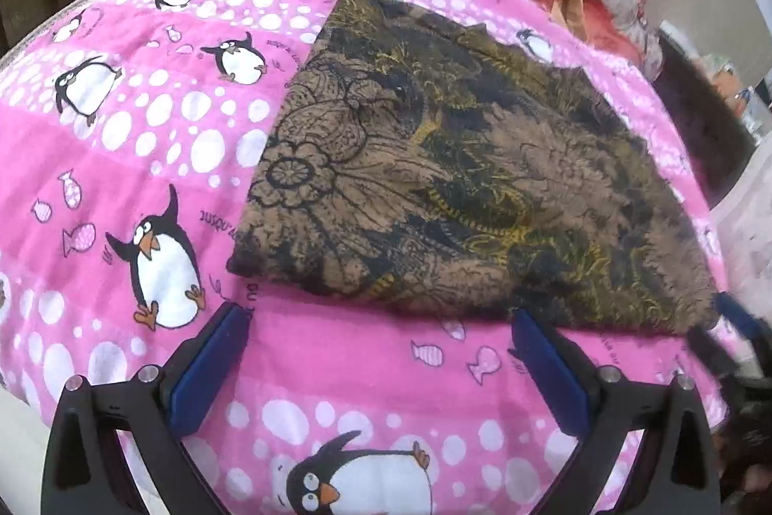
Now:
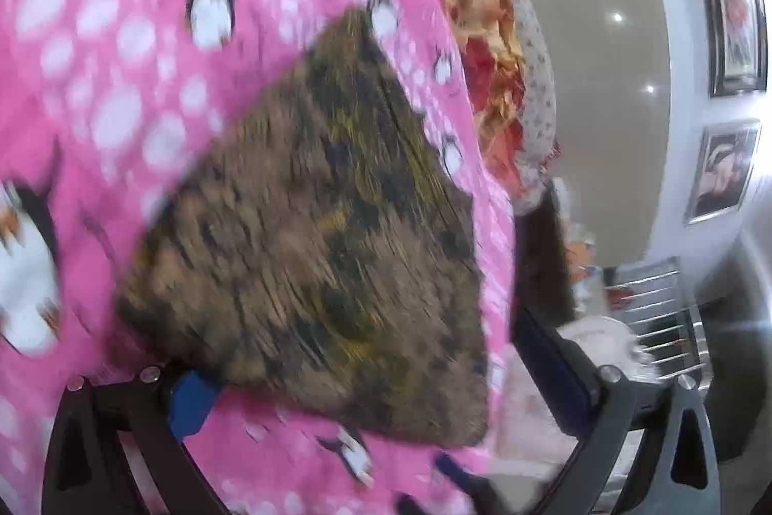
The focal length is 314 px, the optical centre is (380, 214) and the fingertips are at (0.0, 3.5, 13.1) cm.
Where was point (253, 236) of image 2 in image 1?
[317, 167]
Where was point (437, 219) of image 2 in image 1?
[559, 102]
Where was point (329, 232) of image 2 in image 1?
[424, 140]
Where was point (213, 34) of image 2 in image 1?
[252, 72]
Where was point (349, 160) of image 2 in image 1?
[417, 83]
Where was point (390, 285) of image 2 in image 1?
[525, 166]
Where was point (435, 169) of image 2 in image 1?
[527, 63]
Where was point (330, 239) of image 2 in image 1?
[427, 144]
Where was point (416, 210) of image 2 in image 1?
[526, 100]
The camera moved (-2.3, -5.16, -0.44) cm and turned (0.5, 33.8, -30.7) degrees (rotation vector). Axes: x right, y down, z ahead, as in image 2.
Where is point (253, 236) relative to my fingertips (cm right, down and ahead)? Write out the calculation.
In image 1: (317, 167)
Lens distortion: small
Corrected for the turn = (317, 167) rotated by (-0.5, -33.8, 30.7) degrees = (130, 60)
Disparity in y = 60 - 236 = -176 px
Pixels from centre = 60 - 214 = -154 px
Depth = (focal length · move down - pixels from centre · move ahead) / disparity = (314 · (-5.16) - (-154) · (-0.44)) / (-176) = (-1620.24 - 67.76) / (-176) = -1688 / (-176) = 9.6 cm
Right of the camera ≈ -4.1 cm
Down from the camera ≈ 0.7 cm
Offset = (right, down, depth) - fingertips = (-4.1, 0.7, 9.6) - (0.0, 3.5, 13.1) = (-4.1, -2.8, -3.5) cm
If I closed now, would that point be between the fingertips? no
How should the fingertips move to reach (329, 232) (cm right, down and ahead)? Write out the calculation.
In image 1: (424, 140)
Lens distortion: small
Corrected for the turn = (424, 140) rotated by (-0.5, -33.8, 30.7) degrees = (273, 122)
Disparity in y = 122 - 232 = -110 px
Pixels from centre = 122 - 214 = -92 px
Depth = (focal length · move down - pixels from centre · move ahead) / disparity = (314 · (-5.16) - (-92) · (-0.44)) / (-110) = (-1620.24 - 40.48) / (-110) = -1660.72 / (-110) = 15.1 cm
Right of the camera = (x - centre x) · depth / focal length = (329 - 380) · 15.1 / 314 = -2.5 cm
Down from the camera = (y - centre y) · depth / focal length = (232 - 214) · 15.1 / 314 = 0.9 cm
Offset = (right, down, depth) - fingertips = (-2.5, 0.9, 15.1) - (0.0, 3.5, 13.1) = (-2.5, -2.6, 2.0) cm
If I closed now, would that point be between the fingertips? no
